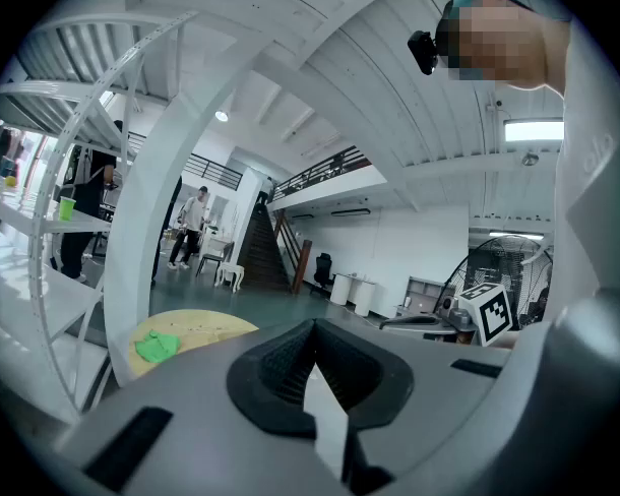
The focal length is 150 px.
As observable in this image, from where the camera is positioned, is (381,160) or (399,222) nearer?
(381,160)

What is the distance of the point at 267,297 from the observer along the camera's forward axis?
2.728 m

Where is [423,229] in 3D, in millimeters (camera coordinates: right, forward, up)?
(2378, 2782, 391)

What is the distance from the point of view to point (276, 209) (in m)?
5.636

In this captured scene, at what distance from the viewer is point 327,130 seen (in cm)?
522.4

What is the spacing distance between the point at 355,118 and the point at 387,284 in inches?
121.96

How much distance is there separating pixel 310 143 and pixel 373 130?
18.943 feet

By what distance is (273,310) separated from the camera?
2.252 m

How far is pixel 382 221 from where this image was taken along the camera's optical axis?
3.546 meters

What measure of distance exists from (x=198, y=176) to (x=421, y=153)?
22.109 ft

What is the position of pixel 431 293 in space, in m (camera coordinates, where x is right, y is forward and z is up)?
(2.329, 2.435, -0.876)

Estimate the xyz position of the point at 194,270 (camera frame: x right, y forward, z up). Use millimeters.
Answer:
(-2384, 2721, -480)

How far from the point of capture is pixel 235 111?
471.0cm

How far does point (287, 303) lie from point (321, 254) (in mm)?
2247

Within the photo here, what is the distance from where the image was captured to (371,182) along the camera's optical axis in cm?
249.0

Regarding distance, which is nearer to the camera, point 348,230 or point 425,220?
point 425,220

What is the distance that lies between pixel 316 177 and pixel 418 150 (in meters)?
3.170

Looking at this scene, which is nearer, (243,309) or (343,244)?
(243,309)

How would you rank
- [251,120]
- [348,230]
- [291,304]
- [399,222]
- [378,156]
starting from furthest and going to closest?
[251,120] → [348,230] → [399,222] → [291,304] → [378,156]

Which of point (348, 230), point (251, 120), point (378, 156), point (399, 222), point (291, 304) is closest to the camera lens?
point (378, 156)

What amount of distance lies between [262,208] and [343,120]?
5134 mm

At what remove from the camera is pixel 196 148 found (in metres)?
4.504

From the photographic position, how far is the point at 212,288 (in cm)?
228.4
